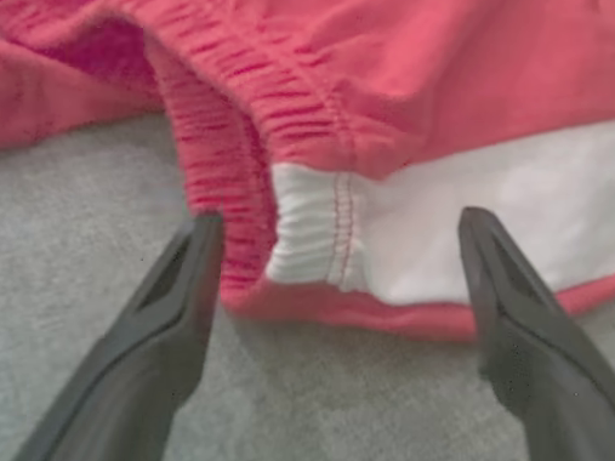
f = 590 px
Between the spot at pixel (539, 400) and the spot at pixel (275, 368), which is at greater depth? the spot at pixel (275, 368)
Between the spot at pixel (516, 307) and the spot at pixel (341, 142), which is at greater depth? the spot at pixel (341, 142)
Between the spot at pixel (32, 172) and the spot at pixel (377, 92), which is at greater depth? the spot at pixel (32, 172)
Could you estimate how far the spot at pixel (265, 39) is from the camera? 120 mm
